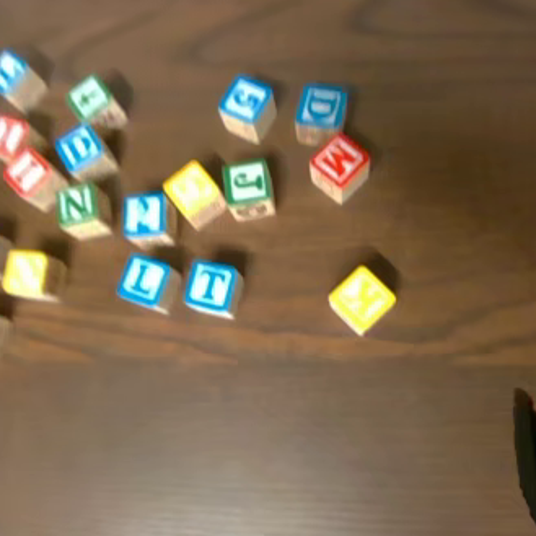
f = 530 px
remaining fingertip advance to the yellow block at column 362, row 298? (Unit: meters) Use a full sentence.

Along the tool axis, the yellow block at column 362, row 298 sits beyond the tool tip by 0.220 meters.

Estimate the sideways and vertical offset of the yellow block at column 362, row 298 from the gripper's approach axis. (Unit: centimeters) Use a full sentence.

The in-plane displacement from the gripper axis to the yellow block at column 362, row 298 amounts to 7.8 centimeters right and 7.5 centimeters down.

